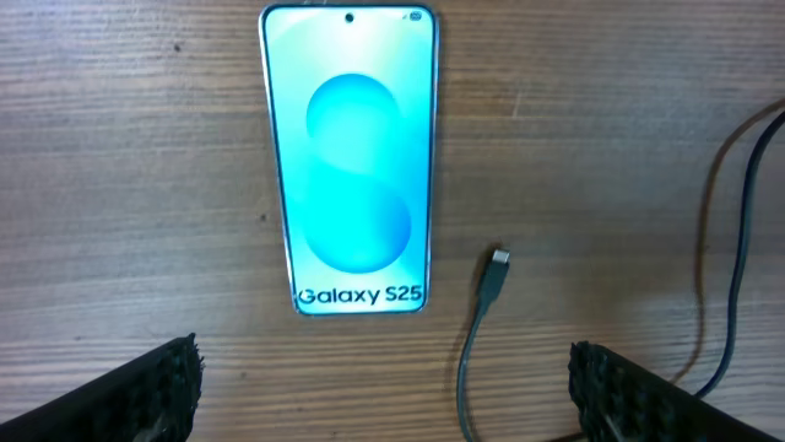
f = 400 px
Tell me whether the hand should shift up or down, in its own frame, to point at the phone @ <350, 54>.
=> up
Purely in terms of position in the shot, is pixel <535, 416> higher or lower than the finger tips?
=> lower
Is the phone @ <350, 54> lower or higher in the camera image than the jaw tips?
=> higher
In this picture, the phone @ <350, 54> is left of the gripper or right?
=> left
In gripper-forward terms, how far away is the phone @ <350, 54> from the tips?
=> 0.10 m
